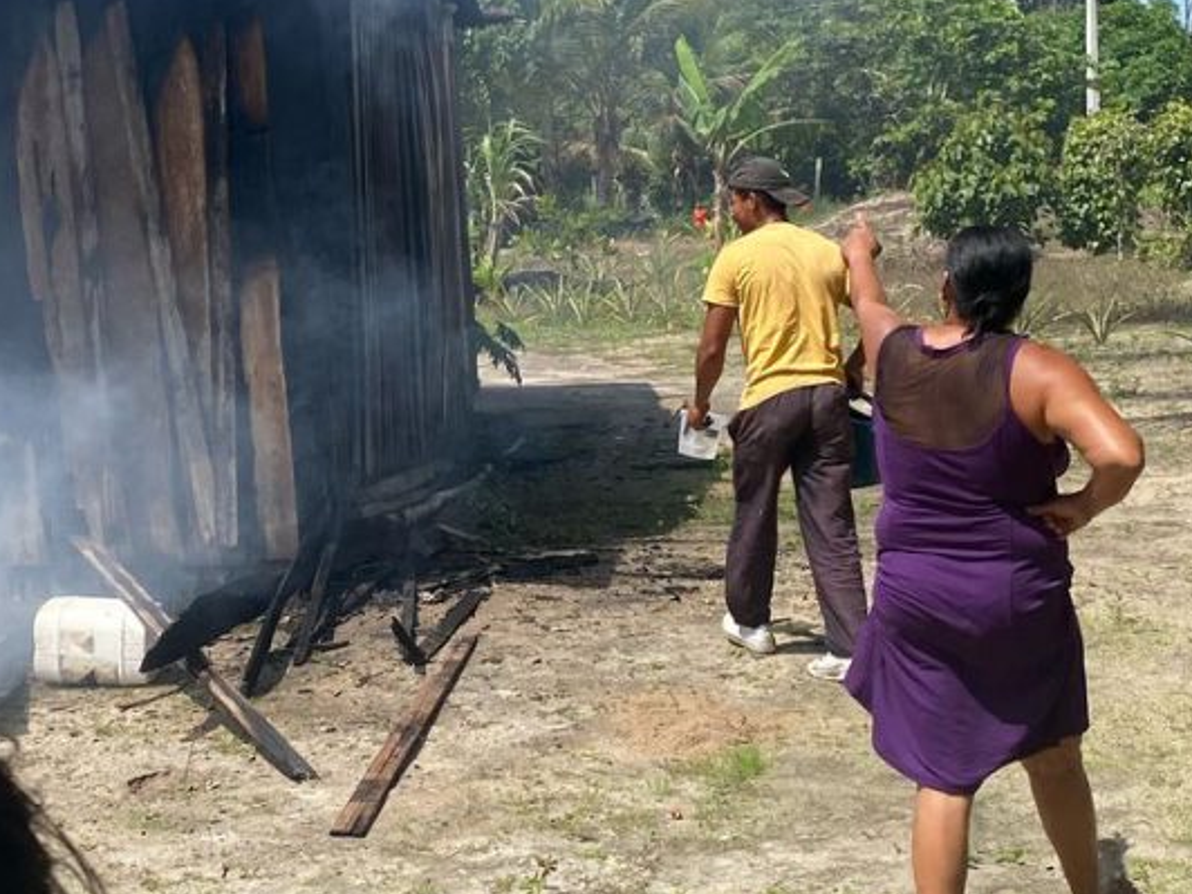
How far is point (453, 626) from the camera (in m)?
7.31
